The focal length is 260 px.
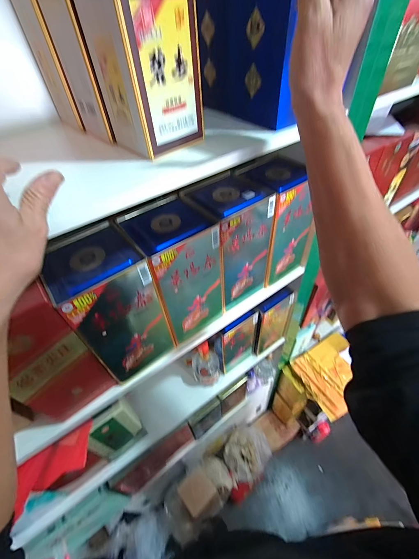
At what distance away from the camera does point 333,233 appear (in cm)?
31.4

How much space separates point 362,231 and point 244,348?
0.69 metres

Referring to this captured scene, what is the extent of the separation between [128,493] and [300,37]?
1.29m

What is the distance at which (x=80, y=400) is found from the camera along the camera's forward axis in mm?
499

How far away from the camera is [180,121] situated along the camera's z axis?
1.172ft

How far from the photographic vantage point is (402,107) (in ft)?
2.21

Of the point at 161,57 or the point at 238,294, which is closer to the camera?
the point at 161,57

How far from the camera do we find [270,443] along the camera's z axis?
1585 millimetres

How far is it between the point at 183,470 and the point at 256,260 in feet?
4.41

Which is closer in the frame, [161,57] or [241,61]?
[161,57]

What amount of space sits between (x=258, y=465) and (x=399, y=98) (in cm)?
166.3

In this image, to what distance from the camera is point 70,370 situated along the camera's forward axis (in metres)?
0.43

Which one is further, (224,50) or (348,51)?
(224,50)

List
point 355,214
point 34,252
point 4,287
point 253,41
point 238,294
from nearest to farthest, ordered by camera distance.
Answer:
point 4,287
point 34,252
point 355,214
point 253,41
point 238,294

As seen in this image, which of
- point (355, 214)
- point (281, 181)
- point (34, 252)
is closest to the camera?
point (34, 252)

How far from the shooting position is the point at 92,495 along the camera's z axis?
2.572 feet

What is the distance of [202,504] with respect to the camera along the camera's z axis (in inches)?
41.80

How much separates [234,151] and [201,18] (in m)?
0.26

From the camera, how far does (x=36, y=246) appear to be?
237 mm

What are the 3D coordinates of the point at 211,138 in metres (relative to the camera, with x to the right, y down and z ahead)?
(0.003, -0.217, 0.397)

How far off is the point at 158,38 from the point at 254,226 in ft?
1.04

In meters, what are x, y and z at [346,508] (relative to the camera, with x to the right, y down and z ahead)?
(0.815, 1.364, 1.534)

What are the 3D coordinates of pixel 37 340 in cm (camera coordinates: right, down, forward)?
(-23.7, 8.4, 35.3)
